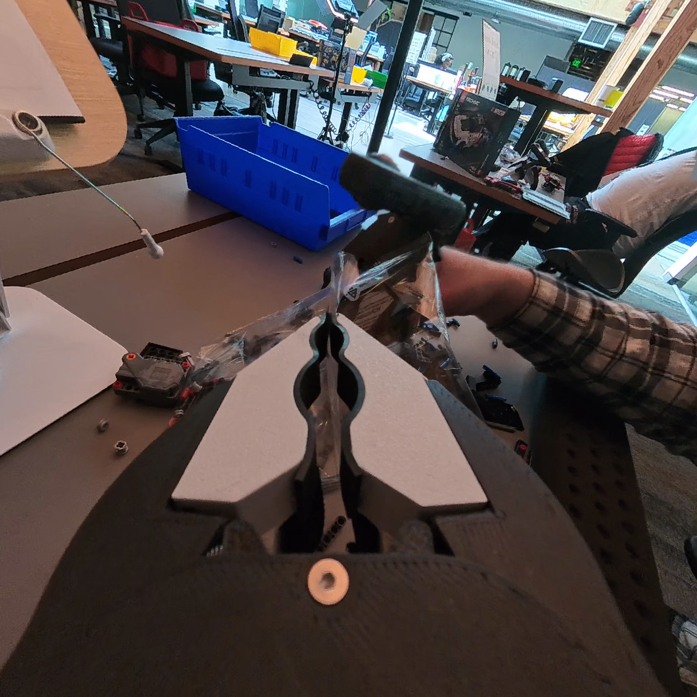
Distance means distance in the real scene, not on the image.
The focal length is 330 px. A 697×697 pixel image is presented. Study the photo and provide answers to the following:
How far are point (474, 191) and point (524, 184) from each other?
0.291m

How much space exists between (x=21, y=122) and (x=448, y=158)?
6.175ft

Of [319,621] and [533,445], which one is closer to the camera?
[319,621]

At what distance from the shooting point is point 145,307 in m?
0.335

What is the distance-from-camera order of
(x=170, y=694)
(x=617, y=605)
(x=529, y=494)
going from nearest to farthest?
(x=170, y=694)
(x=529, y=494)
(x=617, y=605)

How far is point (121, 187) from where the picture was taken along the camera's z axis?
50.8 centimetres

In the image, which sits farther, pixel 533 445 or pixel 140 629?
pixel 533 445

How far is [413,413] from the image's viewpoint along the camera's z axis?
0.085 metres

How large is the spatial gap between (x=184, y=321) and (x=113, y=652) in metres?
0.335

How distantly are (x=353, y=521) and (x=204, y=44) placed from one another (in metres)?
2.551

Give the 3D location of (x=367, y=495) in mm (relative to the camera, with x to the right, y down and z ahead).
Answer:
(4, 31, 70)

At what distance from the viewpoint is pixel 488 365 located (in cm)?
42.8

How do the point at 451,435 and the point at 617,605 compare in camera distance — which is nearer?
the point at 451,435

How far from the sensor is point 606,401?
37.0 cm

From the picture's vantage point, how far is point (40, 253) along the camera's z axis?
0.350 meters

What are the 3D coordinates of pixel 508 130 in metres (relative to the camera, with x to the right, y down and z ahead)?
(0.660, -0.905, 1.432)

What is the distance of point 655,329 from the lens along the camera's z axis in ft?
1.099

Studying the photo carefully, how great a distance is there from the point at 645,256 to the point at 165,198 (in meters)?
1.954

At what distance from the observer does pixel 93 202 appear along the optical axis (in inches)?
17.83

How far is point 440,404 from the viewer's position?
0.290 feet

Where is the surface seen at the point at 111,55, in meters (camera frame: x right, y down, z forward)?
(-1.917, -2.355, 2.598)

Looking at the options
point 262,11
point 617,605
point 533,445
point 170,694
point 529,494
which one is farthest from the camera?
point 262,11

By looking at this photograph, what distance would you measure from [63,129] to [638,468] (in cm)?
198.2
